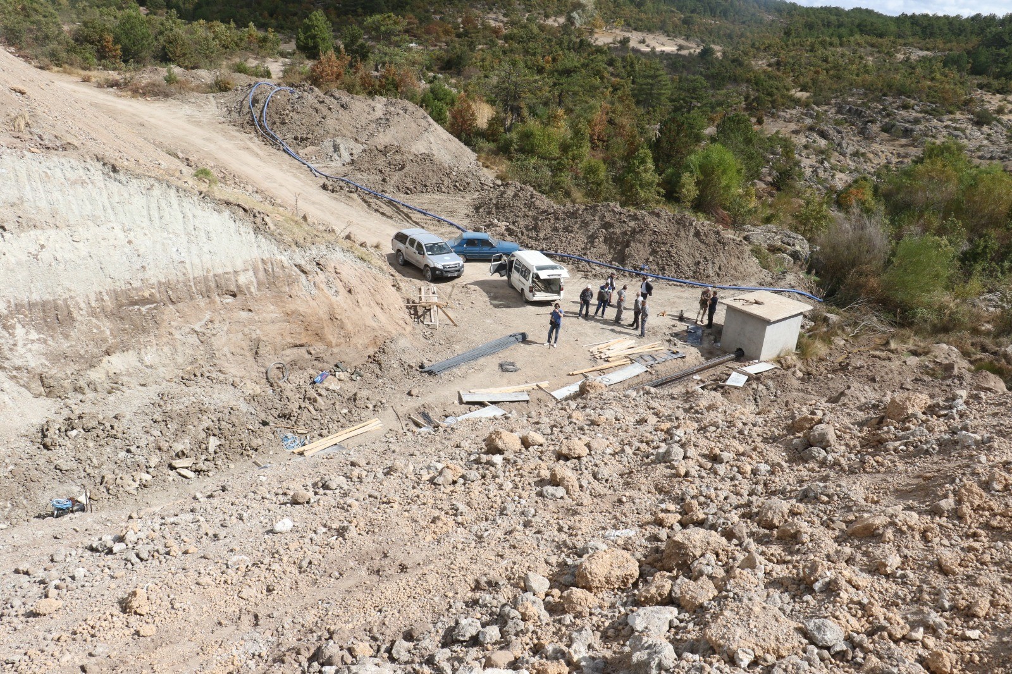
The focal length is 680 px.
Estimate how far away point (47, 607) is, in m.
8.359
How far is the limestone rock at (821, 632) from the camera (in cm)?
646.5
